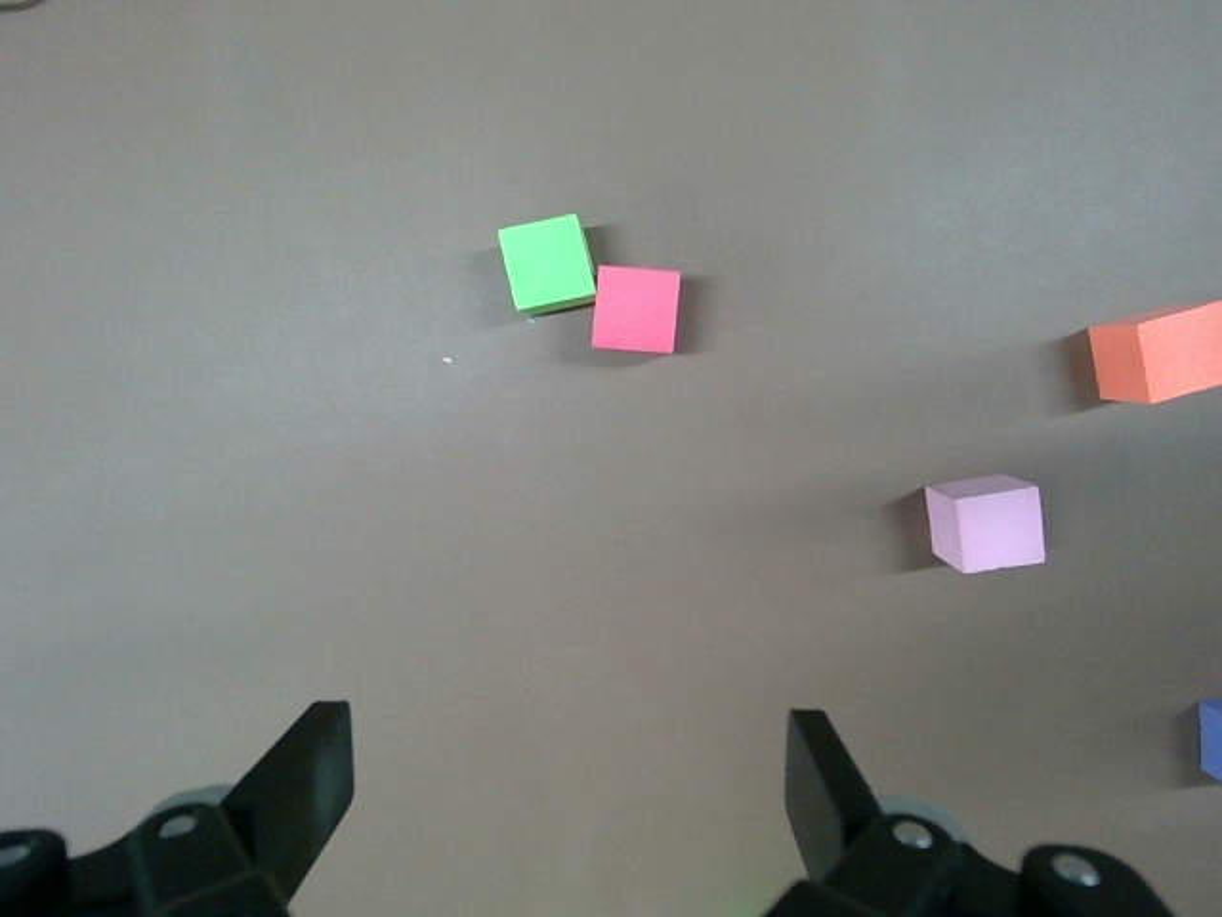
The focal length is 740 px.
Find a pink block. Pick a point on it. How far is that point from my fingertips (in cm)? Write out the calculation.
Where the fingertips would meet: at (570, 746), depth ≈ 16.4 cm
Pink block: at (638, 297), depth ≈ 54.6 cm
Forward = object depth − fingertip depth = 54.6 − 16.4 = 38.2 cm
Right of the fingertips ≈ 2.6 cm
Down from the fingertips ≈ -18.7 cm
Straight-line distance = √(forward² + right² + down²) = √(38.2² + 2.6² + (-18.7)²) = 42.6 cm
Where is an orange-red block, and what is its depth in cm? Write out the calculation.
Location: (1159, 354)
Opposite edges: (1153, 312), (1170, 398)
Span in the image = √((1170 − 1153)² + (398 − 312)²) = 88 px
Actual span ≈ 6.4 cm
Distance from the camera = focal length × actual span ÷ span in the image = 740 × 6.4 ÷ 88 = 53.8 cm
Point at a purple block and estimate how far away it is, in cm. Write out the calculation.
Location: (986, 520)
Opposite edges: (980, 479), (992, 568)
Span in the image = √((992 − 980)² + (568 − 479)²) = 90 px
Actual span ≈ 7.1 cm
Distance from the camera = focal length × actual span ÷ span in the image = 740 × 7.1 ÷ 90 = 58.4 cm
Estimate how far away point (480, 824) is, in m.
0.670
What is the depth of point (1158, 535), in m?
0.608
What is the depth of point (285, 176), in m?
0.596
